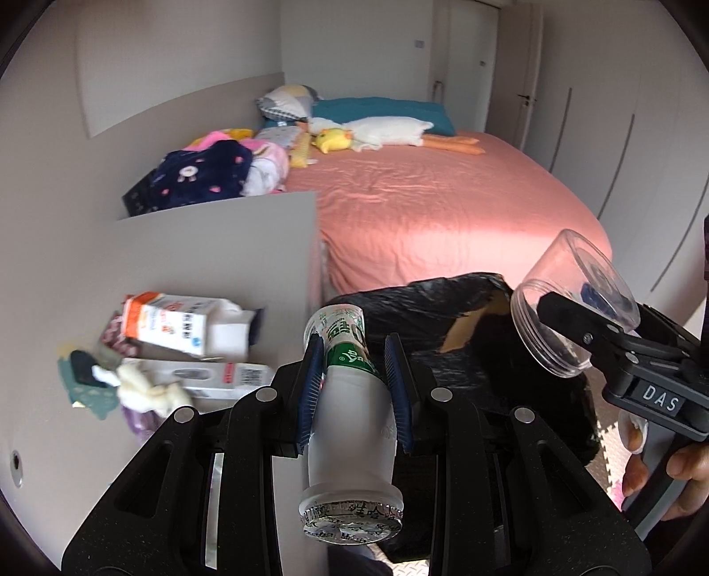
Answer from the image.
How much distance separates the camera from the point at (290,289)? Answer in a sentence.
Relative to the camera, the point at (290,289) sits at a depth of 30.6 centimetres.
How much distance separates the camera from the point at (556,450)? Answer in a sentence.
Relative to the camera, the point at (556,450) sits at a depth of 4.7 centimetres.
How much distance separates the camera from the point at (365,140)? Answer in a sentence.
Relative to the camera, the point at (365,140) sits at a depth of 143.6 centimetres.
How much distance separates the camera from the point at (302,315)? Answer in a sentence.
Relative to the camera, the point at (302,315) sits at a depth of 28.1 centimetres.
How much distance separates the camera from the point at (355,362)? Answer in a sentence.
Relative to the camera, the point at (355,362) sits at a depth of 11.1 centimetres.
How much distance separates the camera from the point at (371,445)? Answer in a sentence.
Relative to the camera, the point at (371,445) sits at a depth of 8.5 centimetres.
How far is the point at (320,102) from me, looking through this camera? Answer in a sentence.
The distance from the camera to the point at (320,102) is 174.6 centimetres.
